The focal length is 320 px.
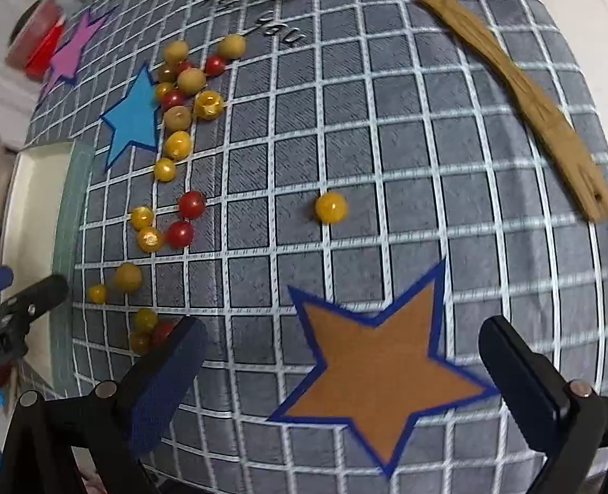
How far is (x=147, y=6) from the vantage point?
334mm

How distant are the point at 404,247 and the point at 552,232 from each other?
0.109 meters

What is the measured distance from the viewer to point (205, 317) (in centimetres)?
24.7

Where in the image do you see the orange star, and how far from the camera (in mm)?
[387, 374], 203 mm

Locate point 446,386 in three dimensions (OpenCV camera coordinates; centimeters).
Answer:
(9.3, 9.6, 18.9)

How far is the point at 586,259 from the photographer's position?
163mm

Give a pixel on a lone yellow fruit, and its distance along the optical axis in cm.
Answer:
(331,207), 21.0 cm

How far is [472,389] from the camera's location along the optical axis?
18.3cm

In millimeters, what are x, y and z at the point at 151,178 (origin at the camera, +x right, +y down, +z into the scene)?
(-147, -63, 279)

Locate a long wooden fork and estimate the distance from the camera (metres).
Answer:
[481, 42], 0.191 metres

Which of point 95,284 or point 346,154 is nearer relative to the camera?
point 346,154

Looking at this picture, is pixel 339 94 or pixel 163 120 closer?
pixel 339 94

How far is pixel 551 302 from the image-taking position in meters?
0.170

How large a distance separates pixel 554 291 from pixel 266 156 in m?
0.235

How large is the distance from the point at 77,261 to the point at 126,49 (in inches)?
10.87

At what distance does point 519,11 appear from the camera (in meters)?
0.182

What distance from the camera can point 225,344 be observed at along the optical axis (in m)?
0.240

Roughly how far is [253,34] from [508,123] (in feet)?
0.801

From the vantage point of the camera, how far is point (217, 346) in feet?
0.794

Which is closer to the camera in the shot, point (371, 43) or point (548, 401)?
point (548, 401)
